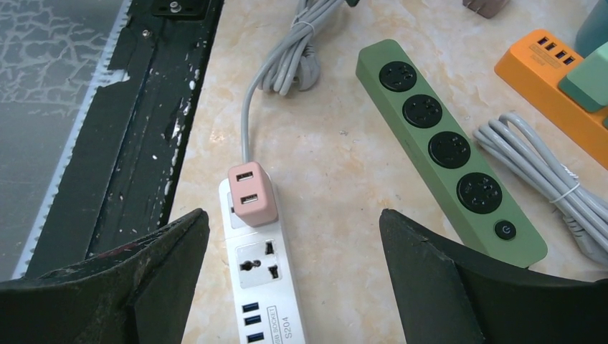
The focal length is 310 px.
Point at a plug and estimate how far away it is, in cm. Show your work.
Pixel: (254, 203)
Endpoints: (245, 164), (259, 226)
Size in pixels = √((259 − 245)² + (226 − 164)²) = 64 px
True size ≈ 5.0 cm
Distance from the camera = focal length × true size / size in pixels = 310 × 5.0 / 64 = 24.2 cm
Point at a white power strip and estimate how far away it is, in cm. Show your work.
Pixel: (269, 319)
Endpoints: (229, 266), (288, 257)
Size in pixels = √((288 − 229)² + (266 − 257)²) = 60 px
True size ≈ 4.8 cm
Distance from the camera = focal length × true size / size in pixels = 310 × 4.8 / 60 = 24.8 cm
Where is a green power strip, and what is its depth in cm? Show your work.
Pixel: (495, 228)
Endpoints: (422, 176), (469, 141)
Size in pixels = √((469 − 422)² + (176 − 141)²) = 59 px
True size ≈ 5.1 cm
Distance from the camera = focal length × true size / size in pixels = 310 × 5.1 / 59 = 26.8 cm
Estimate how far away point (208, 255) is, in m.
0.286
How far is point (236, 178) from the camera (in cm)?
23.0
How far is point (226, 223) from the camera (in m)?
0.265
